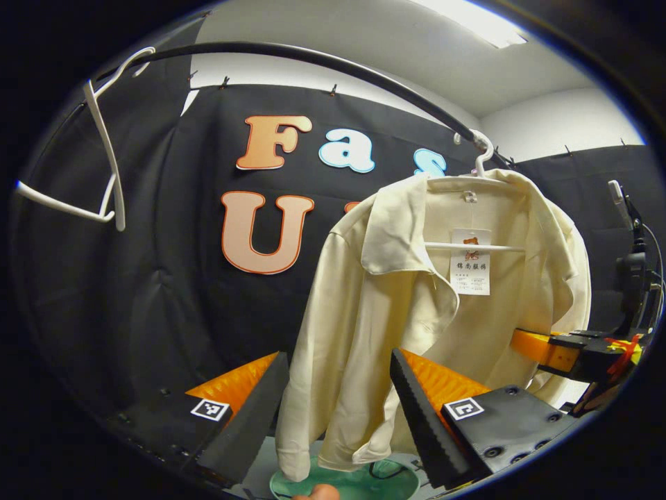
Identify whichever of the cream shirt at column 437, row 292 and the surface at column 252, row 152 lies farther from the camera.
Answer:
surface at column 252, row 152
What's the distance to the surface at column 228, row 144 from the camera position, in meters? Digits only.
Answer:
0.723
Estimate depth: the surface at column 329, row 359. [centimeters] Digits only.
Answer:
24.5
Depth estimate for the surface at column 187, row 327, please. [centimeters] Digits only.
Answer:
69.3
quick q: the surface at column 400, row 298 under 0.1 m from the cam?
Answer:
No
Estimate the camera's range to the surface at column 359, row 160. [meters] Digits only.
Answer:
0.835
